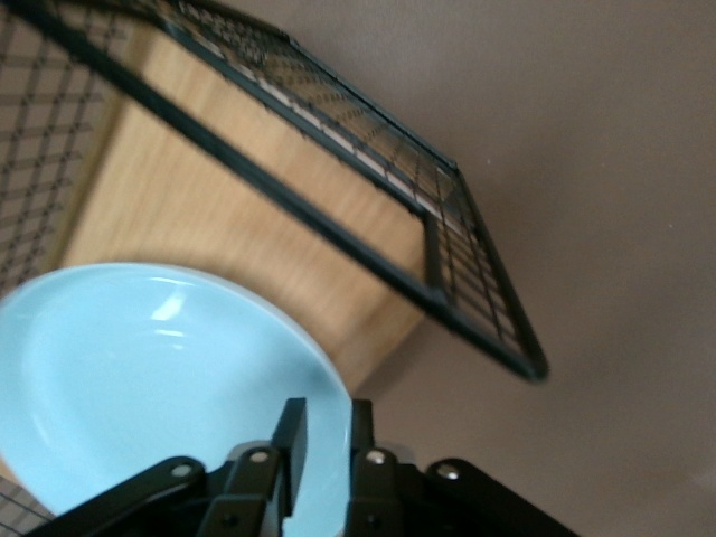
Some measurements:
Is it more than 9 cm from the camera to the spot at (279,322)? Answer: Yes
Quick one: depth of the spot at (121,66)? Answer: Approx. 8.3 cm
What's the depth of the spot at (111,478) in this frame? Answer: Approx. 20.8 cm
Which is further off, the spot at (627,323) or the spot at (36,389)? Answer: The spot at (627,323)
